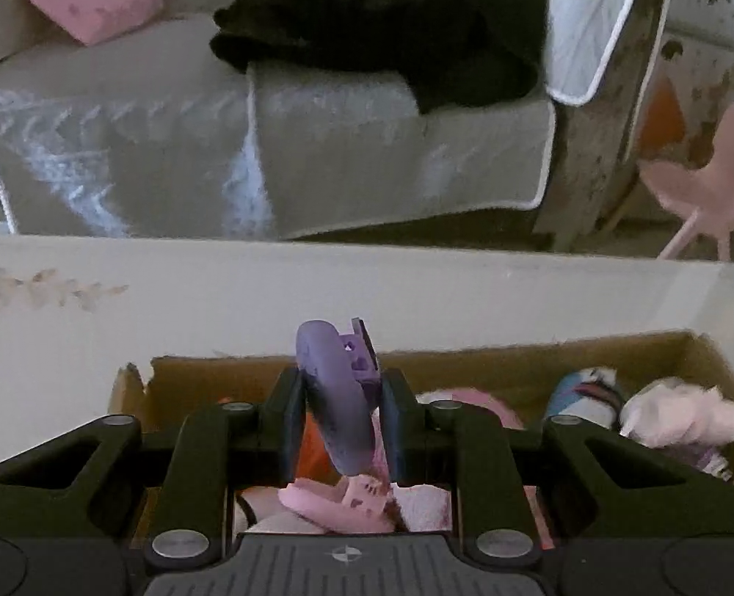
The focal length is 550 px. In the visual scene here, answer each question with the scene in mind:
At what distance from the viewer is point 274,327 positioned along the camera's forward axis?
334 millimetres

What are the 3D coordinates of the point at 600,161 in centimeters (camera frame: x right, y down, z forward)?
(49.1, -27.9, 105.4)

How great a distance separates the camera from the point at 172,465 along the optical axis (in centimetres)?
8.2

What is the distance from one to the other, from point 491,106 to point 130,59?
2.323 feet

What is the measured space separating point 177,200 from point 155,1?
1.932 feet

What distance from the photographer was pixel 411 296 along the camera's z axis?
372 millimetres

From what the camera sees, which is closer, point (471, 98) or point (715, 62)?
point (471, 98)

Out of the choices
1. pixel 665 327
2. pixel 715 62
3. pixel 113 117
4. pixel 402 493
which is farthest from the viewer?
pixel 715 62

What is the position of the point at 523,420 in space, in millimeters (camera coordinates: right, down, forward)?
(85, 68, 287)

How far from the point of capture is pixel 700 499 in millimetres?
65

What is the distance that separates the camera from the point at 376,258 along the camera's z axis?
15.79 inches

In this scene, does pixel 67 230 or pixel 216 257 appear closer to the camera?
pixel 216 257

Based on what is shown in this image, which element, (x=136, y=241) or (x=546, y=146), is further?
(x=546, y=146)

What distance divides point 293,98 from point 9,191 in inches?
24.31

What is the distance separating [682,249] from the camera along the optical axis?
1092mm

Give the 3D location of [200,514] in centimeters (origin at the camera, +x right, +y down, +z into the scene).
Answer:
(-2.2, 3.0, 6.9)

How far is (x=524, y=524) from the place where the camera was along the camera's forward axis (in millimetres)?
67

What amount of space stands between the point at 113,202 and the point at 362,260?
0.77m

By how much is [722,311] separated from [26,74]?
1.18 m

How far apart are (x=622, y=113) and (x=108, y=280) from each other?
1.01 m

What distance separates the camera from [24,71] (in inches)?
34.48

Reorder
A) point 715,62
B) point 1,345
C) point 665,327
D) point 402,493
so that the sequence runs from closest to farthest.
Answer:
point 402,493, point 1,345, point 665,327, point 715,62

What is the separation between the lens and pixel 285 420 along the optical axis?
0.11 m
